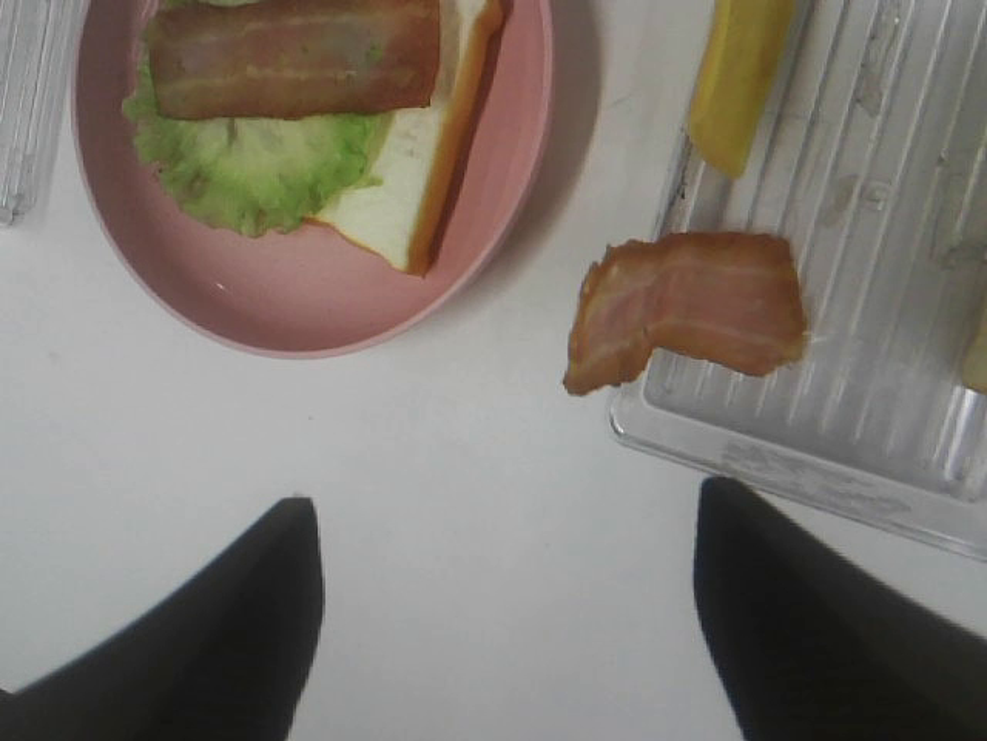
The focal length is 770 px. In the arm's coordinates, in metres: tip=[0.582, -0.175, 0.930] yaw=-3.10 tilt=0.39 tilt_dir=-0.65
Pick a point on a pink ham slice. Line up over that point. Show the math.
Pink ham slice: at (711, 297)
Spot straight below the gripper: (628, 371)
Gap right in the picture: about 0.029 m
Gap up in the picture: about 0.030 m
Picture right, in the arm's axes = (cos(yaw), sin(yaw)) = (cos(-3.10), sin(-3.10)) = (-0.999, -0.042)
Picture up, in the arm's axes = (-sin(yaw), cos(yaw)) = (0.042, -0.999)
Move = gap right * picture right + gap up * picture up = 0.029 * (-0.999, -0.042) + 0.030 * (0.042, -0.999) = (-0.028, -0.031) m
Goal = tip + move = (0.582, -0.175) + (-0.028, -0.031) = (0.554, -0.206) m
Distance to move = sqrt((-0.028)^2 + (-0.031)^2) = 0.042 m
Lined up to begin with (within 0.02 m)? 0.042 >= 0.02, so no
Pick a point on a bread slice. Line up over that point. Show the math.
Bread slice: at (392, 215)
Spot straight below the gripper: (628, 371)
Gap right in the picture: about -0.089 m
Gap up in the picture: about 0.059 m
Picture right, in the arm's axes = (cos(yaw), sin(yaw)) = (cos(-3.10), sin(-3.10)) = (-0.999, -0.042)
Picture up, in the arm's axes = (-sin(yaw), cos(yaw)) = (0.042, -0.999)
Move = gap right * picture right + gap up * picture up = -0.089 * (-0.999, -0.042) + 0.059 * (0.042, -0.999) = (0.091, -0.055) m
Goal = tip + move = (0.582, -0.175) + (0.091, -0.055) = (0.673, -0.230) m
Distance to move = sqrt(0.091^2 + (-0.055)^2) = 0.106 m
Lined up to begin with (within 0.02 m)? 0.106 >= 0.02, so no
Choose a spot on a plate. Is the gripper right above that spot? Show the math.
Plate: at (293, 294)
Spot straight below the gripper: (628, 371)
Gap right in the picture: about -0.140 m
Gap up in the picture: about 0.027 m
Picture right, in the arm's axes = (cos(yaw), sin(yaw)) = (cos(-3.10), sin(-3.10)) = (-0.999, -0.042)
Picture up, in the arm's axes = (-sin(yaw), cos(yaw)) = (0.042, -0.999)
Move = gap right * picture right + gap up * picture up = -0.140 * (-0.999, -0.042) + 0.027 * (0.042, -0.999) = (0.141, -0.021) m
Goal = tip + move = (0.582, -0.175) + (0.141, -0.021) = (0.723, -0.196) m
Distance to move = sqrt(0.141^2 + (-0.021)^2) = 0.143 m
Lined up (within 0.02 m)? 0.143 >= 0.02, so no
